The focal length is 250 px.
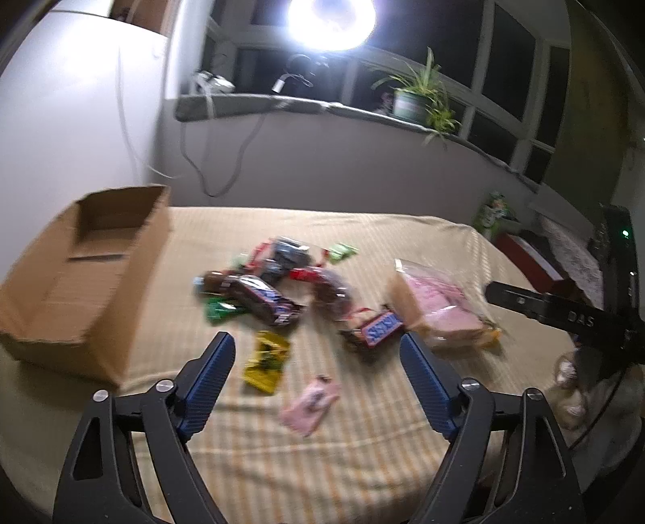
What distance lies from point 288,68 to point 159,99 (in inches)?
37.32

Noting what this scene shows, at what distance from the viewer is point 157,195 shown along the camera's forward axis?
11.06 inches

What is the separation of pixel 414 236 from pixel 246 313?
12.39 inches

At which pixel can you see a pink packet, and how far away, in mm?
(310, 403), 158 mm

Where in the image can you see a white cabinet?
(60,120)

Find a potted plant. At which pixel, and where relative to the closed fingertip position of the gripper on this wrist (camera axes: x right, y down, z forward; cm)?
[415, 100], offset (31.3, -57.0, 49.0)

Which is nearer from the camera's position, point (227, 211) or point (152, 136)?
point (227, 211)

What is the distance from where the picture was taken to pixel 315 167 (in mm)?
689

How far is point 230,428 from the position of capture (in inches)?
5.30

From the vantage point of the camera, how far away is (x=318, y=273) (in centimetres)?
23.2

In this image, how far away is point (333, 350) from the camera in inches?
8.10

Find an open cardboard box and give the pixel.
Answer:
(76, 277)

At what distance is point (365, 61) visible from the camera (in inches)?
40.77

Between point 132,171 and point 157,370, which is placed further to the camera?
point 132,171

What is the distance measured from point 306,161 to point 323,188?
99 millimetres

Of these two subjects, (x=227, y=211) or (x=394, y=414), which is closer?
(x=394, y=414)

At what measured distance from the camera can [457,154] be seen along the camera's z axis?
27.72 inches

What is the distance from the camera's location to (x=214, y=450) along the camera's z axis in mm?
119

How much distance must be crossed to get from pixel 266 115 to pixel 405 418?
70.4cm

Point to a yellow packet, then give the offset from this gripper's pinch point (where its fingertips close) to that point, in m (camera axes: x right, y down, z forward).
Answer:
(265, 360), offset (-0.039, 0.035, 0.044)

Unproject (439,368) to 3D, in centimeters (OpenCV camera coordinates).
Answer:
(4.5, 3.8, 8.0)

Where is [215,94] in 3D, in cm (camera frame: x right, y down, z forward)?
(-27.8, -47.0, 51.4)

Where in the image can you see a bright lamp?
[331,20]
